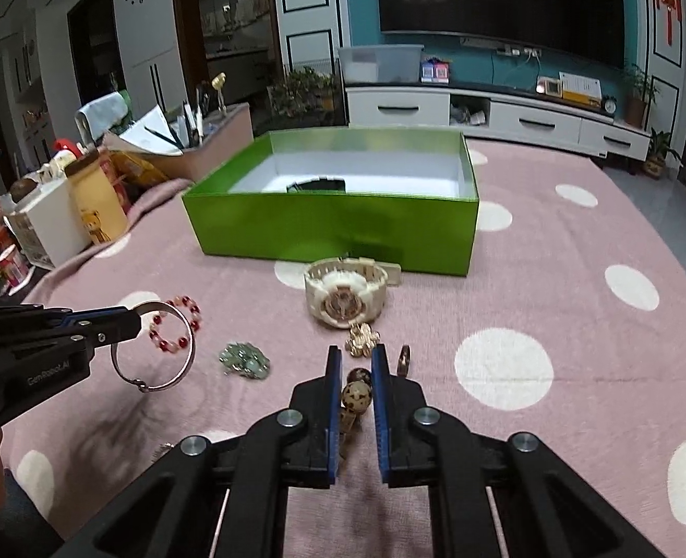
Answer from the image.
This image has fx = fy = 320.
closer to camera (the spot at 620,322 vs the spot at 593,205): the spot at 620,322
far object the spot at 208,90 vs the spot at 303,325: the spot at 208,90
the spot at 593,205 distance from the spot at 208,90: 70.5 centimetres
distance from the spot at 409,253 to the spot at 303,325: 10.4 centimetres
